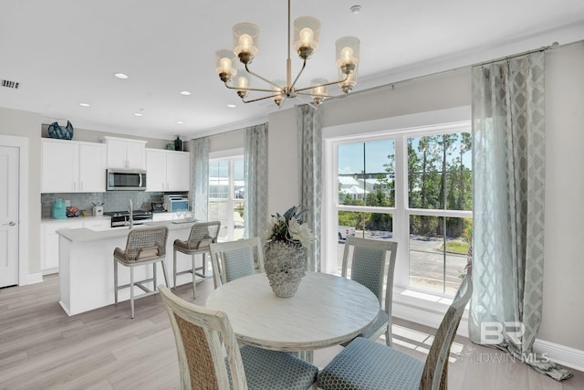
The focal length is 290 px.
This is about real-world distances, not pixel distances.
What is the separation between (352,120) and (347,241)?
5.40 feet

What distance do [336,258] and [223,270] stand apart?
1.94 metres

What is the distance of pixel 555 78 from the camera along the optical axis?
235 cm

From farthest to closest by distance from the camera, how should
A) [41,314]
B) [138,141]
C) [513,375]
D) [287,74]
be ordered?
[138,141] → [41,314] → [513,375] → [287,74]

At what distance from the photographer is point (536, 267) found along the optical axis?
94.0 inches

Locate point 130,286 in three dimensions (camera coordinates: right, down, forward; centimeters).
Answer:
(-197, 111, 352)

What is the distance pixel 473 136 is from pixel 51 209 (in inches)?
257

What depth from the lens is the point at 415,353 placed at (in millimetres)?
2514

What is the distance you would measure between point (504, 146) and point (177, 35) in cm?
292

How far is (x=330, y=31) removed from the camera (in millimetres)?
2320

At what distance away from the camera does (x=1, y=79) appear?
3.19 metres

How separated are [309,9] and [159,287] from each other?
6.55 ft

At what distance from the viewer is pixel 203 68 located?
9.87 ft

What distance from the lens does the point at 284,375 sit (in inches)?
56.5

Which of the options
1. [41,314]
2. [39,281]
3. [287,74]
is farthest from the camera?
[39,281]

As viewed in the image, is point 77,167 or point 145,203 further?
point 145,203

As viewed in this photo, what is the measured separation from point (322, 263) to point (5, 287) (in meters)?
4.52

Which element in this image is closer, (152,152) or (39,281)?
(39,281)

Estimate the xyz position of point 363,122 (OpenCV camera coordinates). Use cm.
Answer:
(84, -84, 338)

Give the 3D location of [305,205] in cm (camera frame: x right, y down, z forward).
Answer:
(17, 14, 382)

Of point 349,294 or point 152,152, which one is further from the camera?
point 152,152

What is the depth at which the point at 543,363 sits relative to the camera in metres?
2.31

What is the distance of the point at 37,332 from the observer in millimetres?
2887
